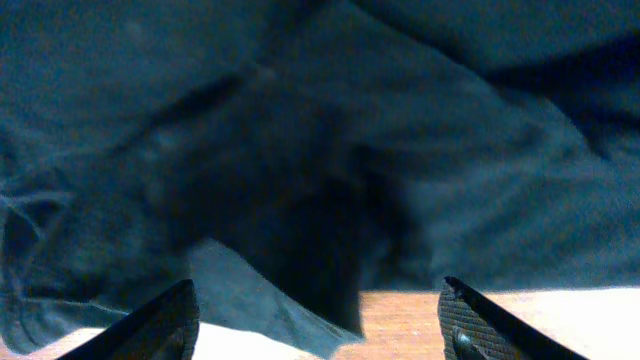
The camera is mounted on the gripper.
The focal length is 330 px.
Relative to the gripper's fingertips, the black garment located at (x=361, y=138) is positioned 13 mm to the right, 42 mm up and 19 mm forward.
